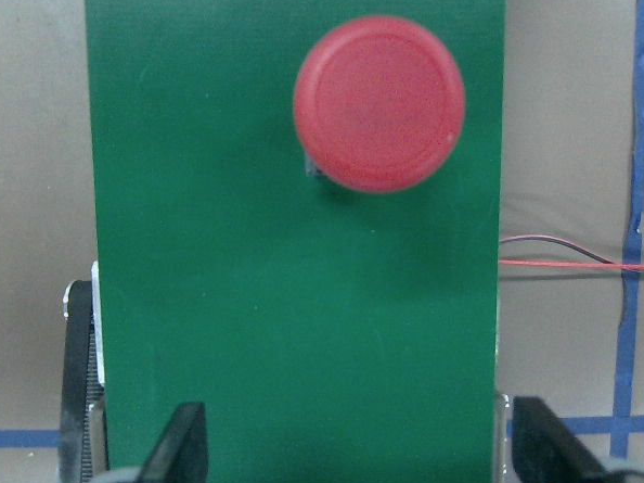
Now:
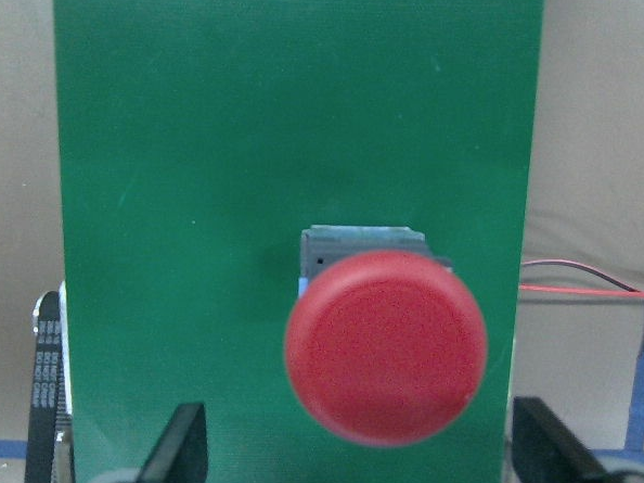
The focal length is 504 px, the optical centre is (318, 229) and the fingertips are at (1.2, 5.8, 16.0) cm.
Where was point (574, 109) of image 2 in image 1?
[542, 101]
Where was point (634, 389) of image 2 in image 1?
[618, 358]
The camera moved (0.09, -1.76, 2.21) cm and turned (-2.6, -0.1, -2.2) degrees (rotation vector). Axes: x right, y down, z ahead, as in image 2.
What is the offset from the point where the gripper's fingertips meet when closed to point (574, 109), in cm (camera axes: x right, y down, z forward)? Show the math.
Match in image 1: (542, 101)
Lens distortion: small
With the camera's turn undone = (542, 101) rotated by (2.6, 0.1, 2.2) degrees = (551, 85)
Shift in y = 85 - 109 = -24 px
Pixels from centre = 85 - 229 = -144 px
Depth = (focal length * move down - pixels from centre * move ahead) / shift = (504 * (-1.76) - (-144) * 2.21) / (-24) = (-887.04 - (-318.24)) / (-24) = -568.8 / (-24) = 23.7 cm
Right of the camera = (x - centre x) * depth / focal length = (574 - 318) * 23.7 / 504 = 12.0 cm
Down from the camera = (y - centre y) * depth / focal length = (109 - 229) * 23.7 / 504 = -5.6 cm
Offset = (right, down, depth) - fingertips = (12.0, -5.6, 23.7) - (1.2, 5.8, 16.0) = (10.8, -11.4, 7.7) cm
Between the fingers? no
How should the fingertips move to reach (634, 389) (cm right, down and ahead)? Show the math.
Match in image 1: (618, 358)
Lens distortion: small
With the camera's turn undone = (618, 358) rotated by (2.6, 0.1, 2.2) degrees = (611, 345)
Shift in y = 345 - 389 = -44 px
Pixels from centre = 345 - 229 = 116 px
Depth = (focal length * move down - pixels from centre * move ahead) / shift = (504 * (-1.76) - 116 * 2.21) / (-44) = (-887.04 - 256.36) / (-44) = -1143.4 / (-44) = 26.0 cm
Right of the camera = (x - centre x) * depth / focal length = (634 - 318) * 26.0 / 504 = 16.3 cm
Down from the camera = (y - centre y) * depth / focal length = (389 - 229) * 26.0 / 504 = 8.3 cm
Offset = (right, down, depth) - fingertips = (16.3, 8.3, 26.0) - (1.2, 5.8, 16.0) = (15.1, 2.5, 10.0) cm
Between the fingers? no
